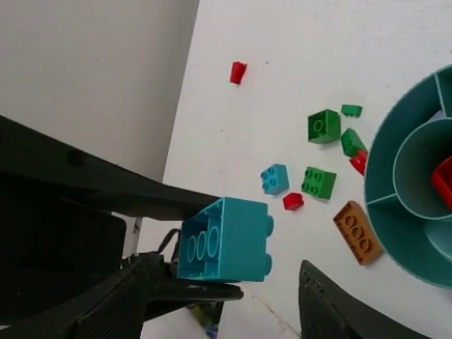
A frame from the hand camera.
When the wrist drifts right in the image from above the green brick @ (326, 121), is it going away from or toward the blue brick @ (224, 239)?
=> Away from.
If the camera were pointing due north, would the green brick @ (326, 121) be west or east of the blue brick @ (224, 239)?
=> East.
